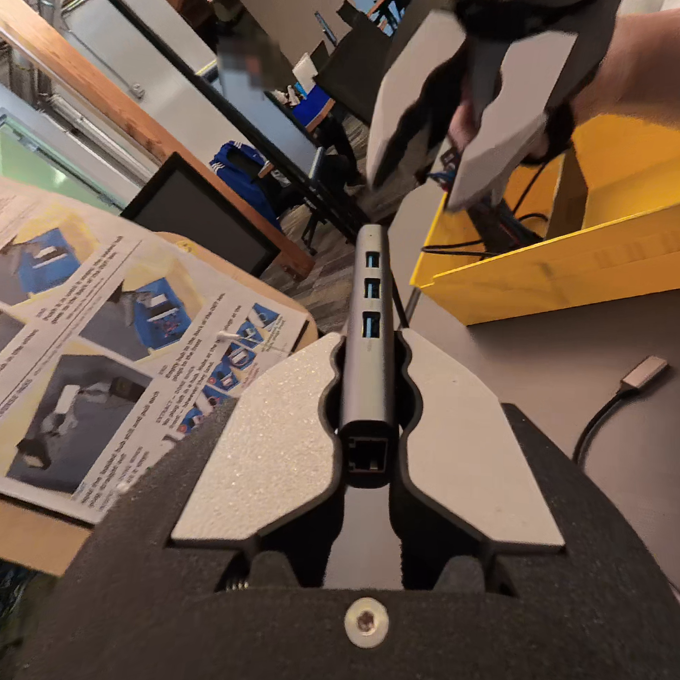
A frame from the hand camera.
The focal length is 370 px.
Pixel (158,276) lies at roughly 17.2 in from the camera.
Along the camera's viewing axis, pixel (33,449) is 13.8 in out.
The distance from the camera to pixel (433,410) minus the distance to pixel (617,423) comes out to -7.5 in.
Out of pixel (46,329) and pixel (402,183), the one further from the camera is pixel (402,183).
